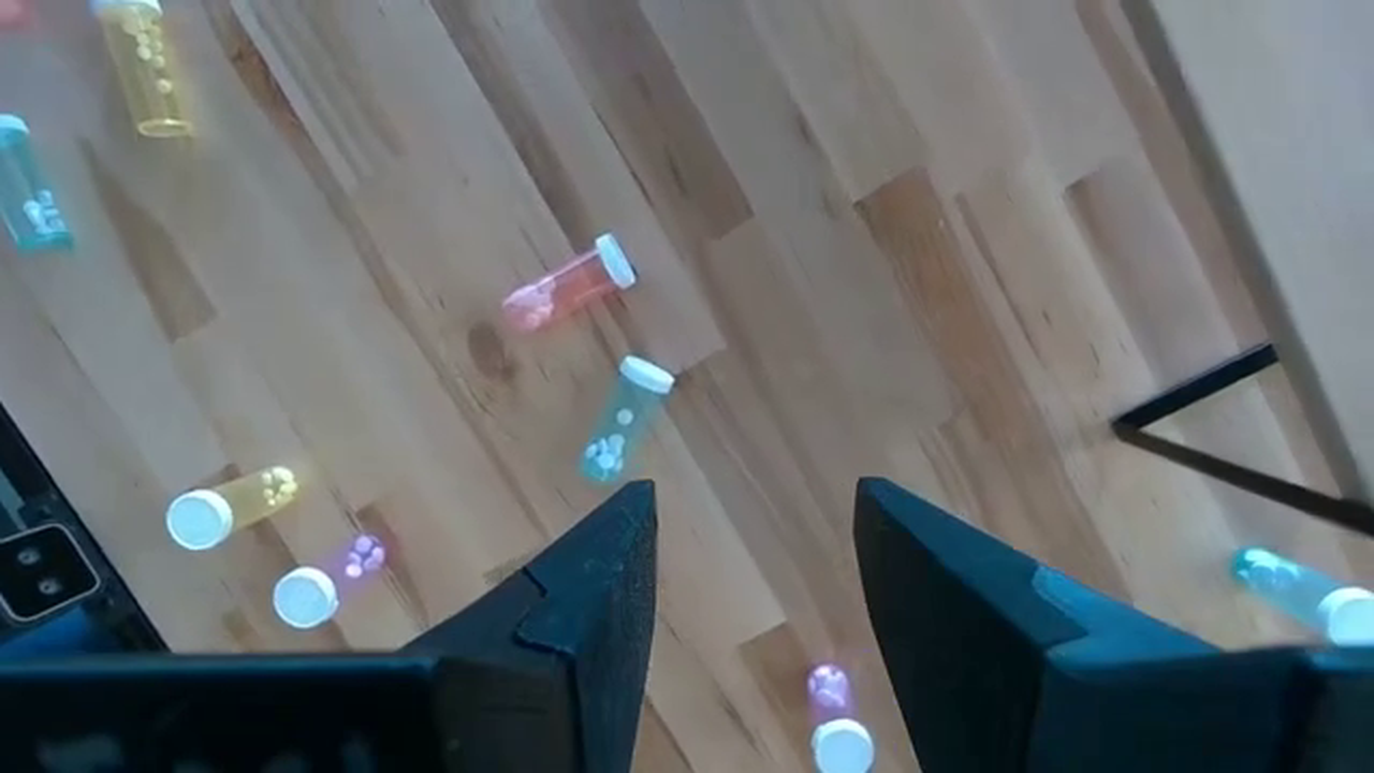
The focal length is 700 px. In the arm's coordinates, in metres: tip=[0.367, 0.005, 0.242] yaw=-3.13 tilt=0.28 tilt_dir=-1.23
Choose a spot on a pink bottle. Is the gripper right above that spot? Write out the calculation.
Pink bottle: pixel (597, 271)
Going straight down, the gripper lands at: (767, 380)
Offset right in the picture ≈ -0.086 m
Offset up in the picture ≈ 0.055 m
Picture right, in the arm's axes = (cos(yaw), sin(yaw)) = (cos(-3.13), sin(-3.13)) = (-1.000, -0.012)
Picture up, in the arm's axes = (-sin(yaw), cos(yaw)) = (0.012, -1.000)
Move = offset right × picture right + offset up × picture up = -0.086 × (-1.000, -0.012) + 0.055 × (0.012, -1.000) = (0.087, -0.054) m
New position = tip + move = (0.367, 0.005) + (0.087, -0.054) = (0.454, -0.049) m
Distance to move = √(0.087² + (-0.054)²) = 0.102 m
Lined up (within 0.02 m)? 0.102 ≥ 0.02, so no
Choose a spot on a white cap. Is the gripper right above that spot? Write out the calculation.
White cap: pixel (303, 593)
Going straight down, the gripper lands at: (767, 380)
Offset right in the picture ≈ -0.225 m
Offset up in the picture ≈ -0.103 m
Picture right, in the arm's axes = (cos(yaw), sin(yaw)) = (cos(-3.13), sin(-3.13)) = (-1.000, -0.012)
Picture up, in the arm's axes = (-sin(yaw), cos(yaw)) = (0.012, -1.000)
Move = offset right × picture right + offset up × picture up = -0.225 × (-1.000, -0.012) + (-0.103) × (0.012, -1.000) = (0.224, 0.106) m
New position = tip + move = (0.367, 0.005) + (0.224, 0.106) = (0.591, 0.111) m
Distance to move = √(0.224² + 0.106²) = 0.248 m
Lined up (within 0.02 m)? 0.248 ≥ 0.02, so no
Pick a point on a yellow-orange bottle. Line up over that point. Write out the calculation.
Yellow-orange bottle: pixel (151, 44)
Going straight down, the gripper lands at: (767, 380)
Offset right in the picture ≈ -0.307 m
Offset up in the picture ≈ 0.166 m
Picture right, in the arm's axes = (cos(yaw), sin(yaw)) = (cos(-3.13), sin(-3.13)) = (-1.000, -0.012)
Picture up, in the arm's axes = (-sin(yaw), cos(yaw)) = (0.012, -1.000)
Move = offset right × picture right + offset up × picture up = -0.307 × (-1.000, -0.012) + 0.166 × (0.012, -1.000) = (0.309, -0.162) m
New position = tip + move = (0.367, 0.005) + (0.309, -0.162) = (0.676, -0.157) m
Distance to move = √(0.309² + (-0.162)²) = 0.349 m
Already lined up (within 0.02 m)? 0.349 ≥ 0.02, so no
